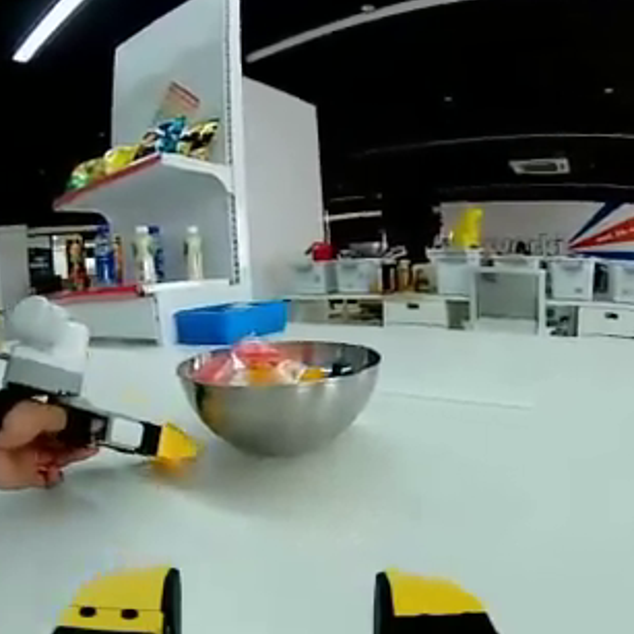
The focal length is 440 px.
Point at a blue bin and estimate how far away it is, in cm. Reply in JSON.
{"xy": [232, 321], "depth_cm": 108.4}
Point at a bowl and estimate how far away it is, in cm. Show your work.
Location: (277, 422)
Edge pixels: (188, 398), (368, 398)
Size in pixels = 368 - 188 = 180 px
Real size ≈ 15.7 cm
Distance from the camera = focal length × real size / size in pixels = 440 × 15.7 / 180 = 38.4 cm
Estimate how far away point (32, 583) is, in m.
0.221
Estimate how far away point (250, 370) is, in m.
0.398
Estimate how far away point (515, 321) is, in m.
2.166
